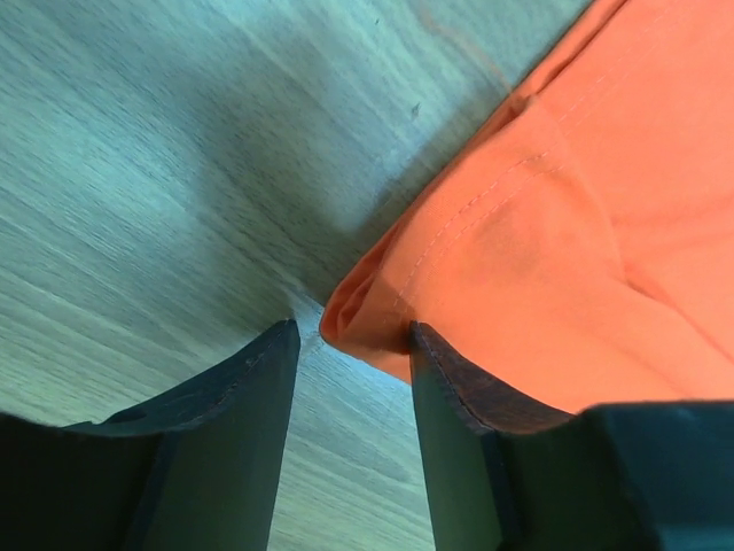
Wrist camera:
> Is pixel (412, 300) at less than 30 cm from the camera? Answer in JSON.
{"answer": true}
> Can you see whether pixel (510, 424) or pixel (164, 366) is farther from the camera? Answer in JSON.
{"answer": "pixel (164, 366)"}
> I want to know how far pixel (552, 394) is from the camera. Report lengths in centimetres. Answer in JSON.
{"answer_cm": 18.7}
> Looking at this photo, what's the depth of pixel (487, 160)? Report lengths in centimetres. Answer in JSON.
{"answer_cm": 13.7}
